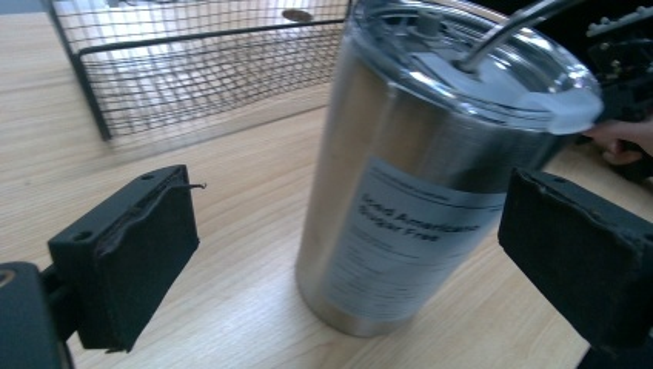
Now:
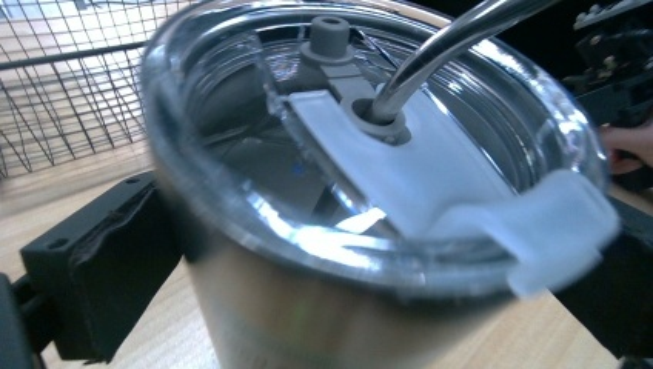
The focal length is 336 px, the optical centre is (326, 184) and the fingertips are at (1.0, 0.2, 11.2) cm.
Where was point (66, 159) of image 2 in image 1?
[157, 125]
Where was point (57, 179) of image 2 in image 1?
[152, 140]
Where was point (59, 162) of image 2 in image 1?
[152, 126]
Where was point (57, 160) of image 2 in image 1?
[151, 125]
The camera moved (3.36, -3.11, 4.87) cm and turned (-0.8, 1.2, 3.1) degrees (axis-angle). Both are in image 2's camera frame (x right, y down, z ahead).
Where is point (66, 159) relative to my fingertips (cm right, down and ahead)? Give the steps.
In image 1: (157, 125)
Lens distortion: small
Without the rotation = (157, 125) rotated by (0.8, -1.2, -3.1) degrees = (145, 129)
Disparity in x = 145 - 66 = 79 px
Pixels from centre = 145 - 326 = -181 px
Depth = (focal length * move right - pixels from centre * move ahead) / disparity = (336 * 3.36 - (-181) * 4.87) / 79 = (1128.96 - (-881.47)) / 79 = 2010.43 / 79 = 25.4 cm
Right of the camera: about -19.9 cm
Down from the camera: about -2.0 cm
Offset = (right, down, depth) - fingertips = (-19.9, -2.0, 25.4) - (1.0, 0.2, 11.2) = (-20.9, -2.2, 14.2) cm
Between the fingers? no
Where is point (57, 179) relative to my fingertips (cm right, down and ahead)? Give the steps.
In image 1: (152, 140)
Lens distortion: small
Without the rotation = (152, 140) rotated by (0.8, -1.2, -3.1) degrees = (140, 144)
Disparity in x = 140 - 57 = 83 px
Pixels from centre = 140 - 326 = -186 px
Depth = (focal length * move right - pixels from centre * move ahead) / disparity = (336 * 3.36 - (-186) * 4.87) / 83 = (1128.96 - (-905.82)) / 83 = 2034.78 / 83 = 24.5 cm
Right of the camera: about -19.9 cm
Down from the camera: about -0.4 cm
Offset = (right, down, depth) - fingertips = (-19.9, -0.4, 24.5) - (1.0, 0.2, 11.2) = (-20.9, -0.6, 13.3) cm
Between the fingers? no
